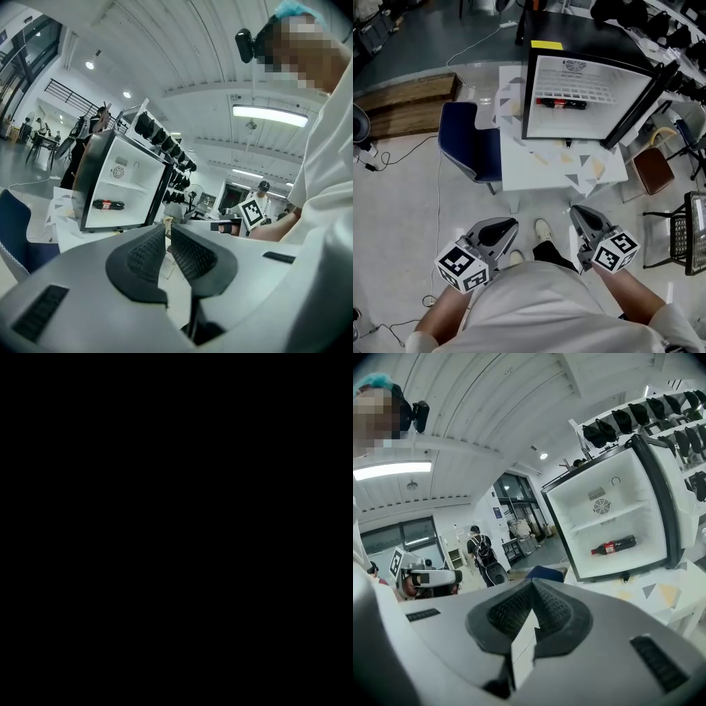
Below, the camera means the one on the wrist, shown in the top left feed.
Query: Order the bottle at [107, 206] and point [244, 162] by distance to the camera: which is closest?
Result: the bottle at [107, 206]
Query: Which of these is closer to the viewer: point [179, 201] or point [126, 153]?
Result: point [126, 153]
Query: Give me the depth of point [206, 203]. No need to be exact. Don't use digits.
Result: five hundred twenty centimetres
